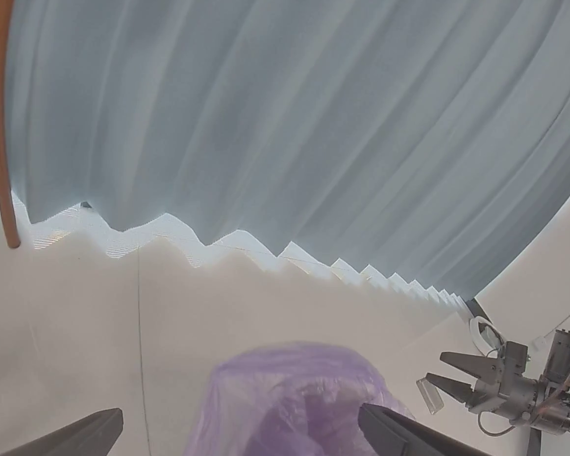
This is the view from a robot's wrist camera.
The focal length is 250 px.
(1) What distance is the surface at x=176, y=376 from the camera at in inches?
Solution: 12.5
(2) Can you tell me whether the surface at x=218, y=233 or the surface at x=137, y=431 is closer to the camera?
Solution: surface at x=137, y=431
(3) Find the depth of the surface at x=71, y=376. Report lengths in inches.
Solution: 9.0
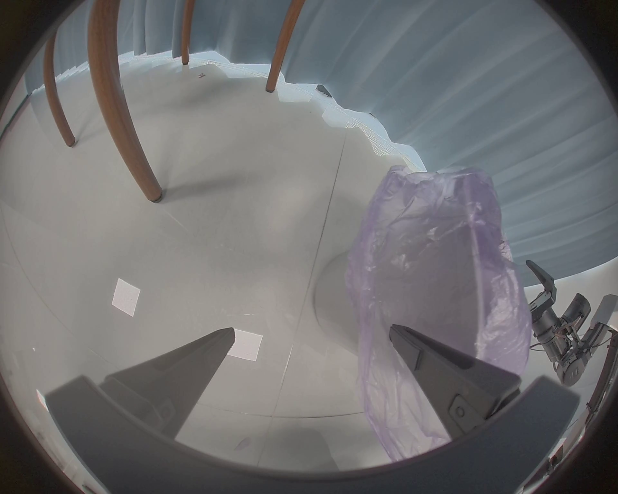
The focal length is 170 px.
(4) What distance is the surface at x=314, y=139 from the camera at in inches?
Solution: 14.5
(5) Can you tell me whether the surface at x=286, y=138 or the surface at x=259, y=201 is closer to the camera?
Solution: surface at x=259, y=201
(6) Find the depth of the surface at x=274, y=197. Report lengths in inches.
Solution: 11.5
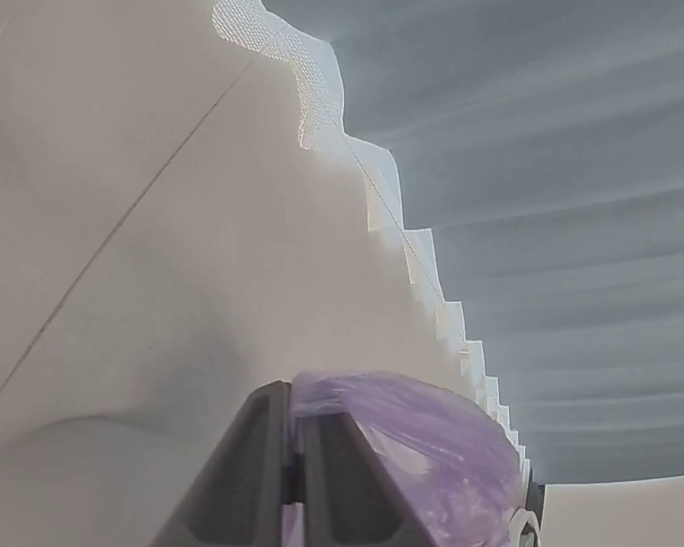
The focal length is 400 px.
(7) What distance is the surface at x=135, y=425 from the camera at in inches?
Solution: 10.5
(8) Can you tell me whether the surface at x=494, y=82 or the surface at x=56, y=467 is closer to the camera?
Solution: surface at x=56, y=467
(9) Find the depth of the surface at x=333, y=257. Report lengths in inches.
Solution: 20.1
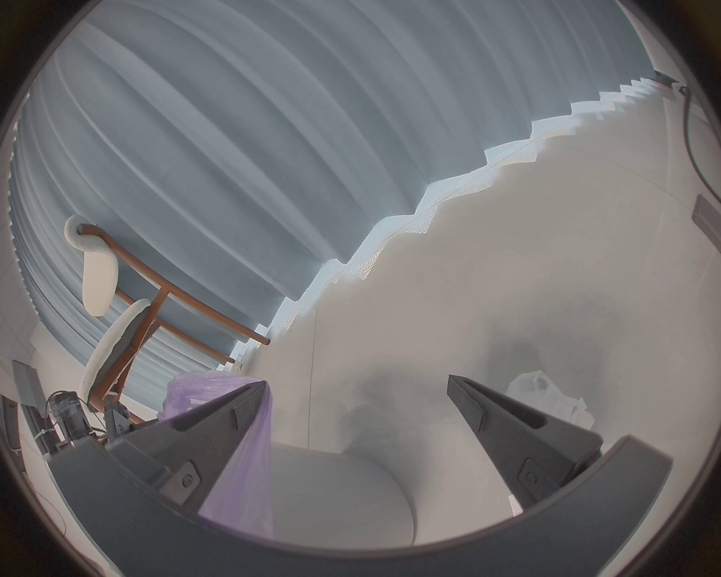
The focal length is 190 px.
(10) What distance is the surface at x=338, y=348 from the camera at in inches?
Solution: 16.2
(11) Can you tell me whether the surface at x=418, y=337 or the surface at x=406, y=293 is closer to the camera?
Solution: surface at x=418, y=337
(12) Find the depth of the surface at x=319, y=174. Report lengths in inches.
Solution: 17.5
